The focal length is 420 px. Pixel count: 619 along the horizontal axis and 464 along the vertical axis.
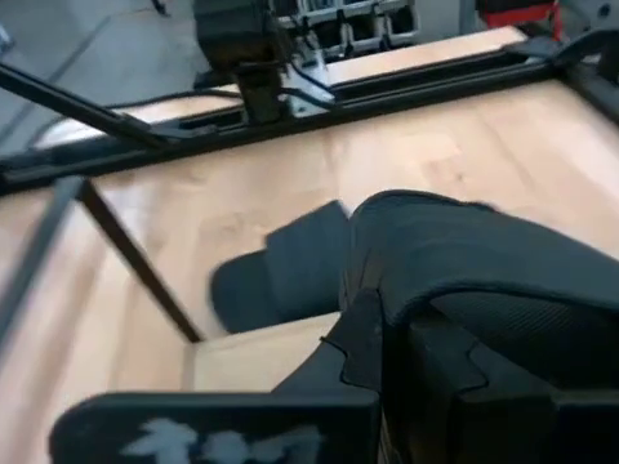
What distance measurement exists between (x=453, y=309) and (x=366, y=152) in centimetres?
36.8

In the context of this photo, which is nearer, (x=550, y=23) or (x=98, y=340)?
(x=98, y=340)

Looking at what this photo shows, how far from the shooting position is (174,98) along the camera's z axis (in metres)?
0.67

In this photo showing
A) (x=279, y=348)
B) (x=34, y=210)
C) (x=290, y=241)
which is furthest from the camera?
(x=34, y=210)

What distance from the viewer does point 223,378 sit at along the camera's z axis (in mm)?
258

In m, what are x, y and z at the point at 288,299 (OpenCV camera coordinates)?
(-0.014, 0.047, 0.287)

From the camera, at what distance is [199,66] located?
3078 millimetres

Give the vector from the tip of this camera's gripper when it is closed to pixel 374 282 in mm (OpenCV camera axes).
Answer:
(-2, -6, 2)

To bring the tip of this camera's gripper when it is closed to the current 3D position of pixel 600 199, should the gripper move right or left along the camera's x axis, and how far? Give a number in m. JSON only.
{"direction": "right", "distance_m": 0.241}

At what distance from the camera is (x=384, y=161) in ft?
1.48

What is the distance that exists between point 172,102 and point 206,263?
0.37m

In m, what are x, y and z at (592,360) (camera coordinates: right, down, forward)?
(0.082, 0.037, 0.113)

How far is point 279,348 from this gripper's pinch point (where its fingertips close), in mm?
170

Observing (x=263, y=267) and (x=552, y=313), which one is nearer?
(x=552, y=313)

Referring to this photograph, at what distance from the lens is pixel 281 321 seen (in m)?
0.29

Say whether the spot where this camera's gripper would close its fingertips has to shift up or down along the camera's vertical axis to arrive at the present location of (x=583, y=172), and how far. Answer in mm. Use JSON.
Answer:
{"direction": "up", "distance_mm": 77}

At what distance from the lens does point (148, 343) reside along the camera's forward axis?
0.34 meters

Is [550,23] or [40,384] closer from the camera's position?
[40,384]

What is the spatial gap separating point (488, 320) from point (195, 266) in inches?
12.54

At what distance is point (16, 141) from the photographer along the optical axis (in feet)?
9.31

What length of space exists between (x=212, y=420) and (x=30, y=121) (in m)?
3.64

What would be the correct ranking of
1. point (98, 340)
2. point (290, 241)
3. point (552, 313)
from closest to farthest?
point (552, 313), point (290, 241), point (98, 340)

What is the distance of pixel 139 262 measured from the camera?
0.22 metres

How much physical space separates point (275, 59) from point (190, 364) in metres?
0.35

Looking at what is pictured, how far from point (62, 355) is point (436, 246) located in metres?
0.35

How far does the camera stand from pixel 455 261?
3.81 inches

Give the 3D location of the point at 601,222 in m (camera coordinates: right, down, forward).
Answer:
(0.248, -0.008, 0.331)
